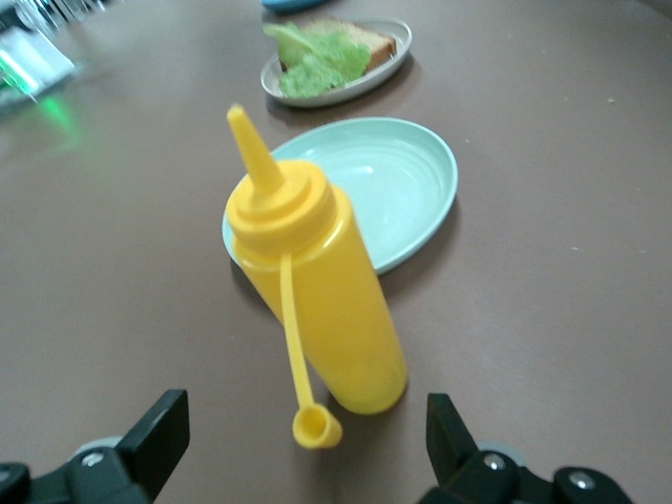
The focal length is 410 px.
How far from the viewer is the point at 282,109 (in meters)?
0.515

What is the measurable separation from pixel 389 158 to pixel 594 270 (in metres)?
0.192

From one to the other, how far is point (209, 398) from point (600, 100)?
1.323ft

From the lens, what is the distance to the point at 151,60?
0.823m

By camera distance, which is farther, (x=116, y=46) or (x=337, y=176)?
(x=116, y=46)

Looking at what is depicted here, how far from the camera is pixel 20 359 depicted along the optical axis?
0.347 meters

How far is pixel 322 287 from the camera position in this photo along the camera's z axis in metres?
0.145

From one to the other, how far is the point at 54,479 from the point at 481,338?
212mm

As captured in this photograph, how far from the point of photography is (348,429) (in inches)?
9.08

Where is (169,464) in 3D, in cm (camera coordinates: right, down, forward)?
(-5.6, 6.9, 13.2)

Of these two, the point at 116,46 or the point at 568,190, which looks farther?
the point at 116,46

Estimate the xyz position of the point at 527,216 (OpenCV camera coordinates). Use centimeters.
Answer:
(13.7, -2.7, 29.4)

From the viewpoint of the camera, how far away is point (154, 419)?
0.413 ft

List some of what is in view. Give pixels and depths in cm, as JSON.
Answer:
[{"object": "bottle", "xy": [316, 285], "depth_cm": 14.3}]

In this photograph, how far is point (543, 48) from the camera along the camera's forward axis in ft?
1.442

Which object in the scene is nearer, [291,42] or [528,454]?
[528,454]

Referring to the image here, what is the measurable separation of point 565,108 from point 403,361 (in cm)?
28.7

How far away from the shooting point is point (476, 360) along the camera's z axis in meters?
0.236
